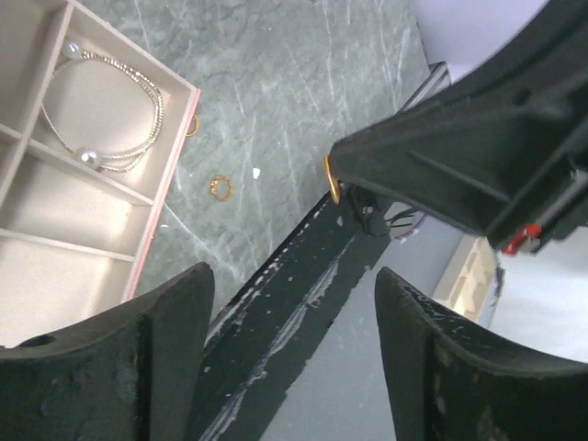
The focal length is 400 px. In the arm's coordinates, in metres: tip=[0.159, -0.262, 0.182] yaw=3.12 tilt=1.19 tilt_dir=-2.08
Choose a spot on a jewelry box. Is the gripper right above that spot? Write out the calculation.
Jewelry box: pixel (39, 220)
Going straight down, the gripper lands at: (118, 259)
Error right in the image ≈ -0.040 m
Error up in the image ≈ 0.022 m
Image right, in the arm's axes = (cos(yaw), sin(yaw)) = (cos(3.12), sin(3.12)) = (-1.000, 0.022)
Image up, in the arm's axes = (-sin(yaw), cos(yaw)) = (-0.022, -1.000)
Move = error right × image right + error up × image up = -0.040 × (-1.000, 0.022) + 0.022 × (-0.022, -1.000) = (0.040, -0.023) m
New position = tip + move = (0.159, -0.262) + (0.040, -0.023) = (0.199, -0.285) m
Distance to move = √(0.040² + (-0.023)²) = 0.046 m
Lined up (within 0.02 m)? 0.046 ≥ 0.02, so no
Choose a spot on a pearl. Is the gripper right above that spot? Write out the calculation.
Pearl: pixel (87, 156)
Going straight down, the gripper lands at: (118, 259)
Error right in the image ≈ -0.020 m
Error up in the image ≈ 0.062 m
Image right, in the arm's axes = (cos(yaw), sin(yaw)) = (cos(3.12), sin(3.12)) = (-1.000, 0.022)
Image up, in the arm's axes = (-sin(yaw), cos(yaw)) = (-0.022, -1.000)
Move = error right × image right + error up × image up = -0.020 × (-1.000, 0.022) + 0.062 × (-0.022, -1.000) = (0.019, -0.062) m
New position = tip + move = (0.159, -0.262) + (0.019, -0.062) = (0.178, -0.324) m
Distance to move = √(0.019² + (-0.062)²) = 0.065 m
Lined up (within 0.02 m)? 0.065 ≥ 0.02, so no
